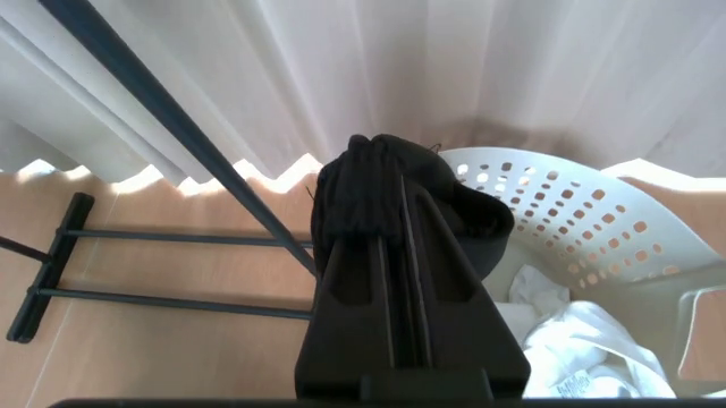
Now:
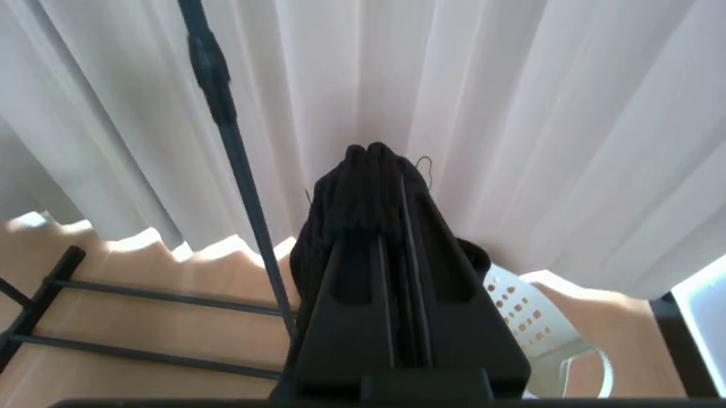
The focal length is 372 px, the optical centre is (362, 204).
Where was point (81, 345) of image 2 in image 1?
[103, 295]
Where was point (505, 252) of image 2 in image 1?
[581, 143]
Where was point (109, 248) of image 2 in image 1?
[116, 191]
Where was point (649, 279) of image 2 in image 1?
out of view
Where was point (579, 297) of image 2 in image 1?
[689, 190]
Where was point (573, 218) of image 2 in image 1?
[700, 77]
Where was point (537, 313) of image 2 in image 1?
[639, 225]
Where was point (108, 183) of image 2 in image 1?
[81, 117]
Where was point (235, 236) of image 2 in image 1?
[242, 161]
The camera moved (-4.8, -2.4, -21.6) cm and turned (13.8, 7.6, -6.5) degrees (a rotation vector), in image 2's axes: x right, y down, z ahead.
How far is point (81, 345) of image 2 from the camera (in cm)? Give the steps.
Same point in image 1: (103, 295)
Lens distortion: small
Without the rotation = (103, 295) rotated by (-13.8, -7.6, 6.5) degrees = (-25, 375)
Shift in x = -25 - 81 = -106 px
Pixels from centre = -25 - 362 = -387 px
Depth = (focal length * move right - pixels from centre * move ahead) / shift = (372 * (-4.8) - (-387) * (-21.6)) / (-106) = (-1785.6 - 8359.2) / (-106) = -10144.8 / (-106) = 95.7 cm
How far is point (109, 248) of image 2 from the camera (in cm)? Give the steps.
Same point in image 1: (116, 191)
Lens distortion: small
Without the rotation = (116, 191) rotated by (-13.8, -7.6, 6.5) degrees = (32, 251)
Shift in x = 32 - 109 = -77 px
Pixels from centre = 32 - 362 = -330 px
Depth = (focal length * move right - pixels from centre * move ahead) / shift = (372 * (-4.8) - (-330) * (-21.6)) / (-77) = (-1785.6 - 7128) / (-77) = -8913.6 / (-77) = 115.8 cm
